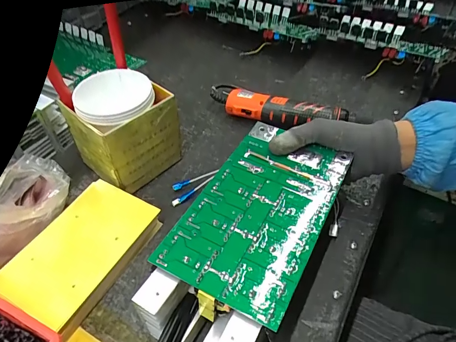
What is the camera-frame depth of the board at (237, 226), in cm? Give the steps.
Edge pixels: (282, 129), (209, 294)
Physical span across the view ≈ 18.2 cm
Span in the image = √((282 − 209)² + (294 − 129)²) = 180 px
Focal length ≈ 340 px
Depth = focal length × physical span ÷ span in the image = 340 × 18.2 ÷ 180 = 34.4 cm
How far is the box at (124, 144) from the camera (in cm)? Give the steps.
Edge pixels: (72, 137), (178, 117)
Physical span across the view ≈ 14.3 cm
Span in the image = √((178 − 72)² + (137 − 117)²) = 108 px
Depth = focal length × physical span ÷ span in the image = 340 × 14.3 ÷ 108 = 45.0 cm
